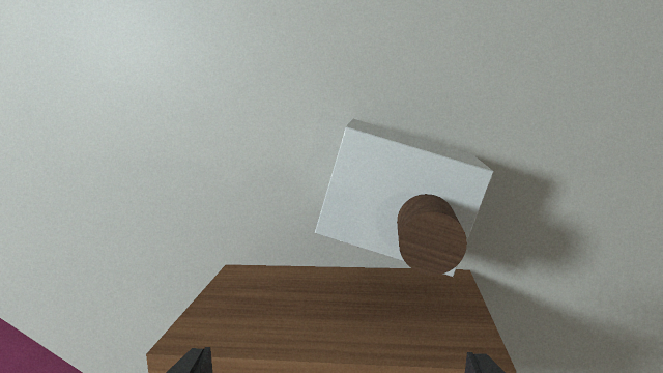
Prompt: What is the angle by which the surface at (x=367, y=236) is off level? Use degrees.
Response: 0°

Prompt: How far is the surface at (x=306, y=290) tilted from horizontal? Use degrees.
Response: 90°

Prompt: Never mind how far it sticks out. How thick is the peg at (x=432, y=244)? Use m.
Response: 0.029 m

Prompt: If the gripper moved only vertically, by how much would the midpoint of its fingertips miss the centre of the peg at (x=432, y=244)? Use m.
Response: 0.032 m

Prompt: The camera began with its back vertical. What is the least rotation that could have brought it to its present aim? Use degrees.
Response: 76°

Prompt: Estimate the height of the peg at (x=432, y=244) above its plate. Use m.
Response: 0.032 m

